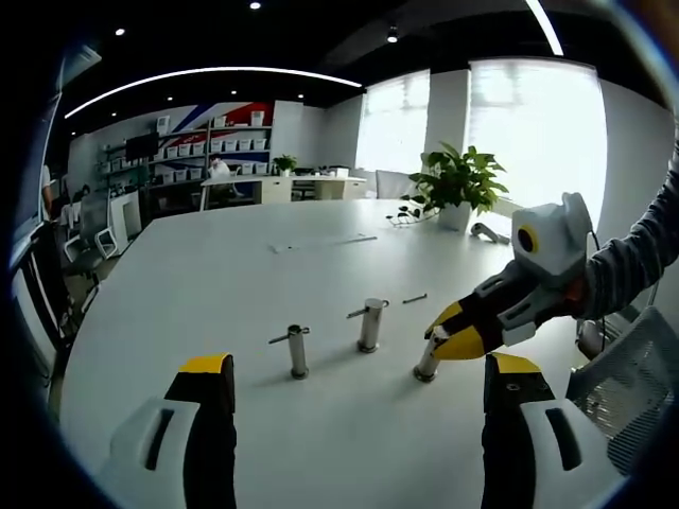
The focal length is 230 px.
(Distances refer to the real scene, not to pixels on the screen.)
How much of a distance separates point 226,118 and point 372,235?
211.51 inches

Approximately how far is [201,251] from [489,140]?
2.86m

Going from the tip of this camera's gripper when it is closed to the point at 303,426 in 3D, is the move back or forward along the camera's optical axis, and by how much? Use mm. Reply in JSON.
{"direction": "forward", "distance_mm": 36}

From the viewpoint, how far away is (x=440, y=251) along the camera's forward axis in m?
0.59

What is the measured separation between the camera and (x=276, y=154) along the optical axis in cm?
470.5

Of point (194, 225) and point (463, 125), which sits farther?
point (463, 125)

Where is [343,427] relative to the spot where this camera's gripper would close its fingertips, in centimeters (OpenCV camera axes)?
(-1.3, 8.8, 3.9)

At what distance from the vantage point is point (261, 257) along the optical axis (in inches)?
18.01

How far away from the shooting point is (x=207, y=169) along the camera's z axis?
3.86 metres

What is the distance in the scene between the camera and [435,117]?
2.48m

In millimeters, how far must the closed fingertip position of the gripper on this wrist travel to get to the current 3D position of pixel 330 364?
126

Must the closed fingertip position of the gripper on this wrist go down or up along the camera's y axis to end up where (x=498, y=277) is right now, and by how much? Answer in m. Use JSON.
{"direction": "up", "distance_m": 0.039}

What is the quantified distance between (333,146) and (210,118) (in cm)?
310.5

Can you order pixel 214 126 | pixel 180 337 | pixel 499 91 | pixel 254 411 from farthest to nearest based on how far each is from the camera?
1. pixel 214 126
2. pixel 499 91
3. pixel 180 337
4. pixel 254 411

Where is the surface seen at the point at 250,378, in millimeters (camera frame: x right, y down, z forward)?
(-105, 122, 189)

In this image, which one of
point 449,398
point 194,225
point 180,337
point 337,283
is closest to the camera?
point 449,398

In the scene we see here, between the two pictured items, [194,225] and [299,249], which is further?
[194,225]

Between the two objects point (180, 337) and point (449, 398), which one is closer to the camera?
point (449, 398)

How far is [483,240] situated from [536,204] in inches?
69.09

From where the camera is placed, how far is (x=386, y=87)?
3287 mm

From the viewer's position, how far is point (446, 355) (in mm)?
176

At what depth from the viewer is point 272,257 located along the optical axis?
1.519 feet

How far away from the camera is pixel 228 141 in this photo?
388.8cm

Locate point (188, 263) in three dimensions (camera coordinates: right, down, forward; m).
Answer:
(-0.357, 0.010, 0.389)

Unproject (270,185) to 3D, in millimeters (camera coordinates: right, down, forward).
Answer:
(-1105, -976, 2704)

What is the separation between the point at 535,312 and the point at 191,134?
597.6 cm

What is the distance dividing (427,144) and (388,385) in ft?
10.49
